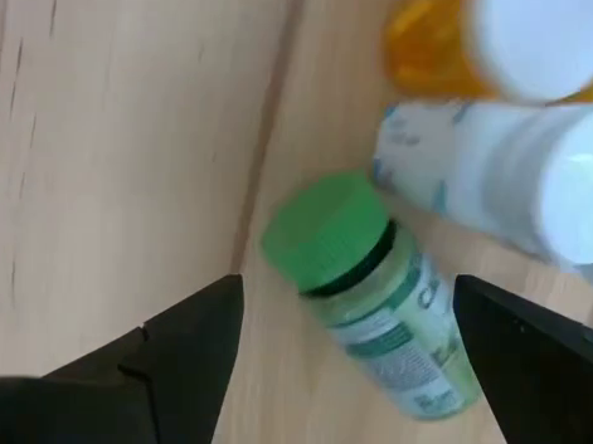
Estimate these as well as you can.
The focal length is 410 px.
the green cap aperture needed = 43 millimetres
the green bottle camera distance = 130 millimetres
